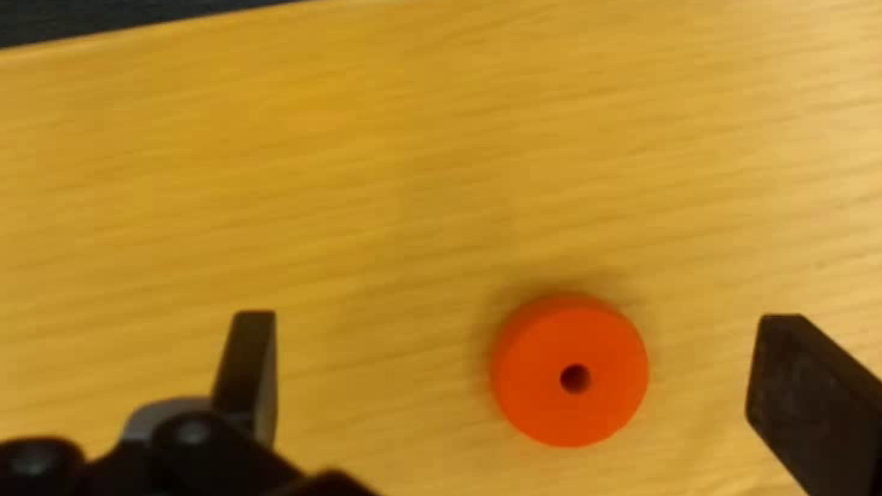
A grasp on the orange disc seen at (569,357) requires a jaw opening of about 1.4in.
